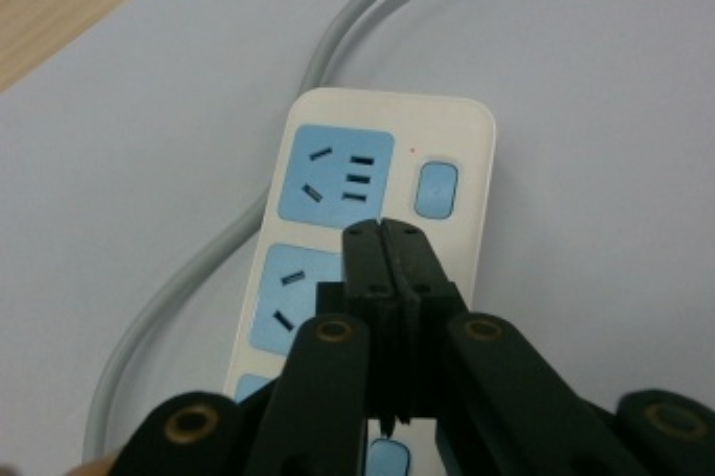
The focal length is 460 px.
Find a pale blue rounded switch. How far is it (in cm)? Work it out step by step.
Location: (437, 191)
Opposite edges: (432, 218), (440, 163)
Size in pixels = √((440 - 432)² + (218 - 163)²) = 56 px
Actual size ≈ 1.8 cm
Depth = focal length · actual size / size in pixels = 460 · 1.8 / 56 = 14.8 cm
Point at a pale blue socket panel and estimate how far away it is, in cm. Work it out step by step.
Location: (333, 174)
Opposite edges: (287, 167), (386, 184)
Size in pixels = √((386 - 287)² + (184 - 167)²) = 100 px
Actual size ≈ 3.4 cm
Depth = focal length · actual size / size in pixels = 460 · 3.4 / 100 = 15.6 cm
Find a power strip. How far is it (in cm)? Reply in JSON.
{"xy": [381, 163], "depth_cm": 14.7}
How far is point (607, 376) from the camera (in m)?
0.144
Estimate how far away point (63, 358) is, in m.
0.192
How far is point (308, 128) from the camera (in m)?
0.156
